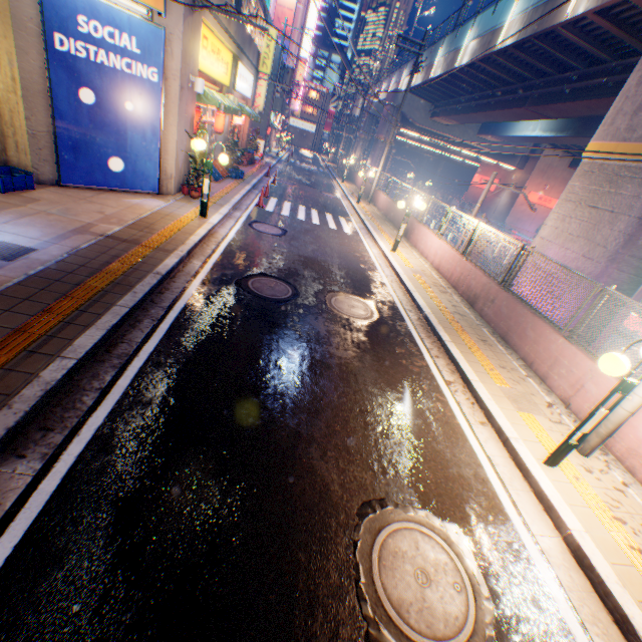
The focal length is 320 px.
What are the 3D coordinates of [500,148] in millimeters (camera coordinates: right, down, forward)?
(19297, -18540, 34594)

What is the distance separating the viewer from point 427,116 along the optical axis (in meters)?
32.8

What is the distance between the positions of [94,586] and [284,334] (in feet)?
13.9

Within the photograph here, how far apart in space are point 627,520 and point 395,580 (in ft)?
11.7

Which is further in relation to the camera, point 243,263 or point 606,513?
point 243,263

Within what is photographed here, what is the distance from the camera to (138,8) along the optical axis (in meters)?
8.12

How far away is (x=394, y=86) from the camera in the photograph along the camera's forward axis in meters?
35.8

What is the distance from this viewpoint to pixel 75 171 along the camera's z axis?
889cm

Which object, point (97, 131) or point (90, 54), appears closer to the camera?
point (90, 54)

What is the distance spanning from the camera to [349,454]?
418 cm

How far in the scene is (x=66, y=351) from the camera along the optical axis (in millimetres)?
4055

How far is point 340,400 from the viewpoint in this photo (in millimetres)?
5016

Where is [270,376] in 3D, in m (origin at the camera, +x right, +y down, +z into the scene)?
(-0.80, 0.87, 5.04)

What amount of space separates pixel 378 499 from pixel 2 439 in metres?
3.85

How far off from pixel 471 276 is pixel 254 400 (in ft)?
27.8

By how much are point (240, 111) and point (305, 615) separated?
1842cm

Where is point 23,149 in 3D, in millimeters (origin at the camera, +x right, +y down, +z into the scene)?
(-7593, -4367, 8195)

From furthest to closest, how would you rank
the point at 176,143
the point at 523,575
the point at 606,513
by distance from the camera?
1. the point at 176,143
2. the point at 606,513
3. the point at 523,575

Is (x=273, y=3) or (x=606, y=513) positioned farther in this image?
(x=273, y=3)

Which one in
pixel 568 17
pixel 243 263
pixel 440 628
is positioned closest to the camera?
pixel 440 628

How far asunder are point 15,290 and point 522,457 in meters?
7.91

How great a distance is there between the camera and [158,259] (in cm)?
692

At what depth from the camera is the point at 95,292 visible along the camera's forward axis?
5.26m
